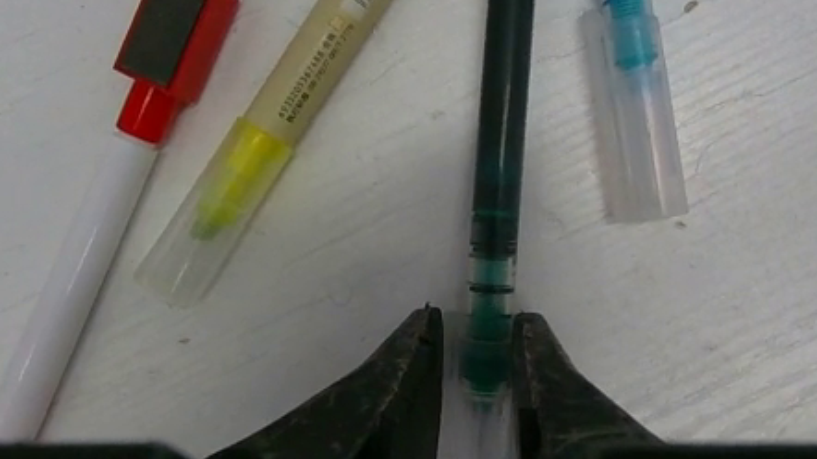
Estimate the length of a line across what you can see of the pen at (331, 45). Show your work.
Actual size ≈ 1.2 cm
Edges: (301, 25), (352, 59)
Size in the image = √((352 − 301)² + (59 − 25)²) = 61 px
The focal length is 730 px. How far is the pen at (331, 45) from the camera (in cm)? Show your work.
Distance = focal length × actual size / size in the image = 730 × 1.2 / 61 = 14.4 cm
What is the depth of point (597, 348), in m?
0.153
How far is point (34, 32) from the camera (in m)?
0.148
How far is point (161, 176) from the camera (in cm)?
15.0
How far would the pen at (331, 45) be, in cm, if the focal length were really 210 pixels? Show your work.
Distance = focal length × actual size / size in the image = 210 × 1.2 / 61 = 4.1 cm
